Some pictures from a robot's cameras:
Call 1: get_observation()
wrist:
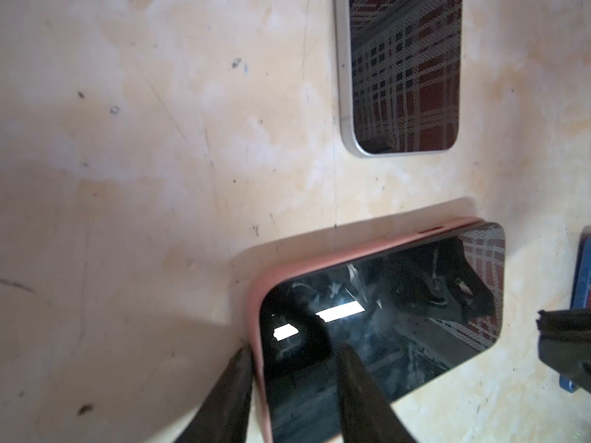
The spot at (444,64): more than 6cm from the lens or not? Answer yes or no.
yes

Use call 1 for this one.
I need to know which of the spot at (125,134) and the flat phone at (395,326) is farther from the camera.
the flat phone at (395,326)

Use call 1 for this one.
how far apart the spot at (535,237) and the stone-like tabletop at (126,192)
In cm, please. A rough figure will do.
about 27cm

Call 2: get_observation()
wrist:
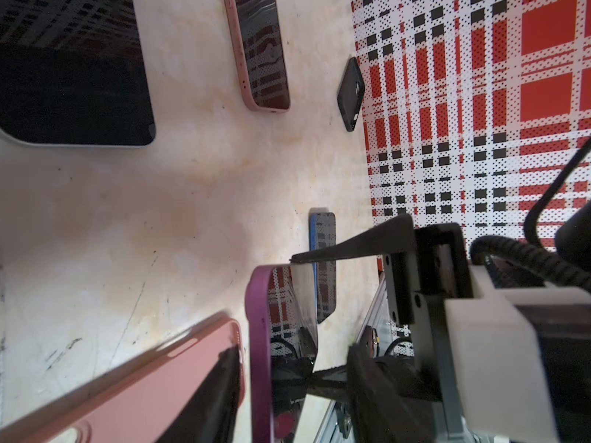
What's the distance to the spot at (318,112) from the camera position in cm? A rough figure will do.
about 38cm

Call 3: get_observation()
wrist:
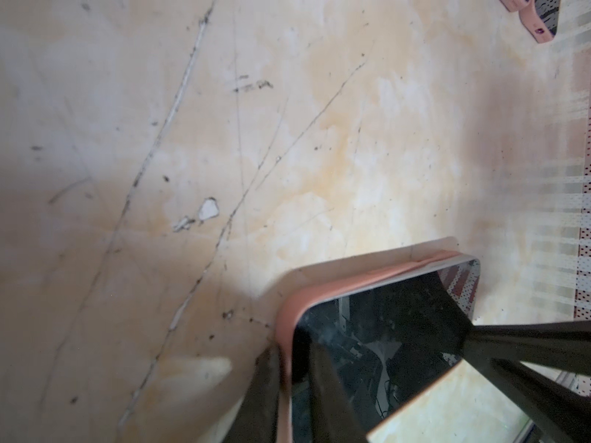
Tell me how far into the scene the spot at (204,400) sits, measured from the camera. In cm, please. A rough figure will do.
about 9cm

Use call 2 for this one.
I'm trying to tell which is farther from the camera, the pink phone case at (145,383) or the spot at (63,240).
the pink phone case at (145,383)

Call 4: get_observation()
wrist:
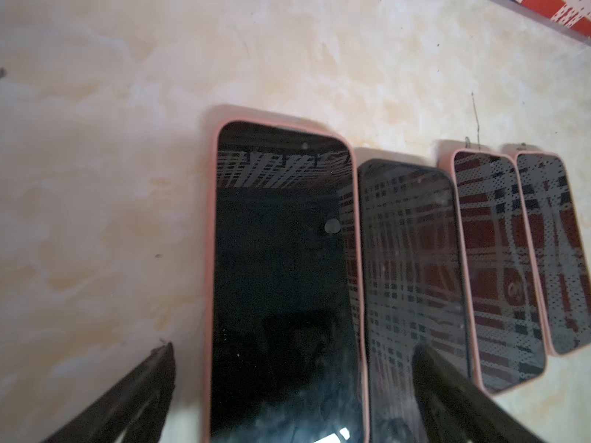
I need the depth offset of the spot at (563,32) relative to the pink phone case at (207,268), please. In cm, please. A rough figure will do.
about 19cm

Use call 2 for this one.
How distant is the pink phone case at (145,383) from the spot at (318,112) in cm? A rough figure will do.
about 36cm

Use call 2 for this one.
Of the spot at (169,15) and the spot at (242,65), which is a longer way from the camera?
the spot at (242,65)

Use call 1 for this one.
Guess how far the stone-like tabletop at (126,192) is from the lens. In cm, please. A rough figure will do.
about 8cm

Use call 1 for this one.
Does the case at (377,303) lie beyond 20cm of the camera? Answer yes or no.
no

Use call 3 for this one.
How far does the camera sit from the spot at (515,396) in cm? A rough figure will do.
about 15cm

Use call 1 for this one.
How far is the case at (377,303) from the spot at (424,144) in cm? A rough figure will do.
about 7cm

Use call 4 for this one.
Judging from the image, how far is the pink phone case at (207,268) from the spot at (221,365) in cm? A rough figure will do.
about 4cm

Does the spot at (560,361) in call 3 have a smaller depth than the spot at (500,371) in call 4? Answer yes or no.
yes

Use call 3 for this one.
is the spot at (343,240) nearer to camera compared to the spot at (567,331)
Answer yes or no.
yes

